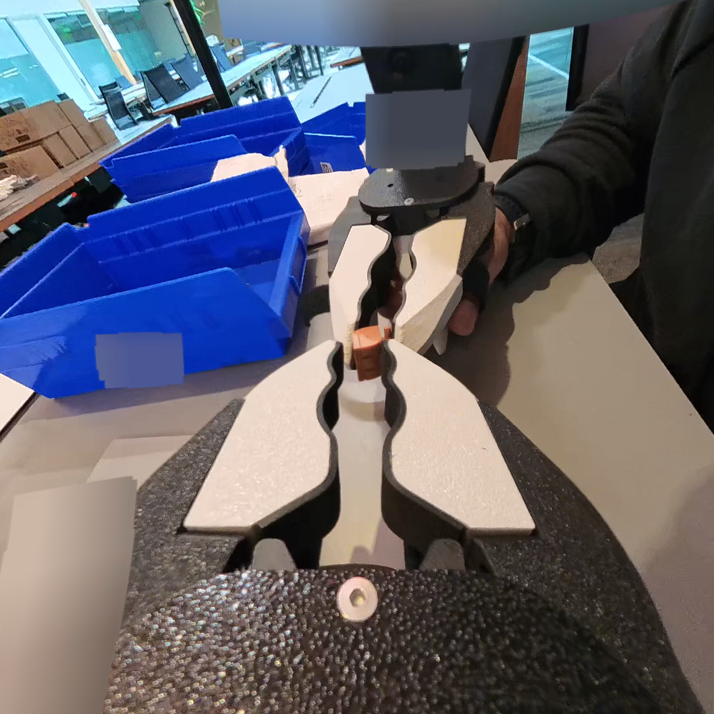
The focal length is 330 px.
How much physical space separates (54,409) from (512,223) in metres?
0.472

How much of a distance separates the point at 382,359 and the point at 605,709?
0.321 feet

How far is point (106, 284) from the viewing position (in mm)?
459

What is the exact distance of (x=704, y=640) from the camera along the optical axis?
0.130 m

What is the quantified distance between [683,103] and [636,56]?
10.8cm

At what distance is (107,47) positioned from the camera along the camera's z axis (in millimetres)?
5079

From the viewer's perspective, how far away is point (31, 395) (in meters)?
0.367

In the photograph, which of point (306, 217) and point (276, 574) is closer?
point (276, 574)

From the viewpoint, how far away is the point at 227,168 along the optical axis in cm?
50.8

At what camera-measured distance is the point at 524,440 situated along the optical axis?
0.262 feet

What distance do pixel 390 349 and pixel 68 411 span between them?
37.5 cm

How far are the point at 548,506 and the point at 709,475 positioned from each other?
185mm

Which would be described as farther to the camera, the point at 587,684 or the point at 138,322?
the point at 138,322

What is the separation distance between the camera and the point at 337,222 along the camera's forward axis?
8.37 inches

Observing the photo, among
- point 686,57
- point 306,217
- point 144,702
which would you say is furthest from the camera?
point 306,217

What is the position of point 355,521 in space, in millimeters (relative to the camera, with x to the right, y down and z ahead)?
(-1, 100, 197)

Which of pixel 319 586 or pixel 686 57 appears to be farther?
pixel 686 57

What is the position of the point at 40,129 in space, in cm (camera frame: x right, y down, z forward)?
(-177.2, -127.0, 197.2)

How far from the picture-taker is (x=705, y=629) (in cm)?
13.2

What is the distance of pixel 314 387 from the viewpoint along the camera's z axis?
9.9cm

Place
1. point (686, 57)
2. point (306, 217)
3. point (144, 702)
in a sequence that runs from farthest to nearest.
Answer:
1. point (306, 217)
2. point (686, 57)
3. point (144, 702)

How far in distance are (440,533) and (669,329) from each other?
0.254 m

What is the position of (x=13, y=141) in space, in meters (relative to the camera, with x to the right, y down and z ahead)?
(-1.936, -1.212, 1.983)
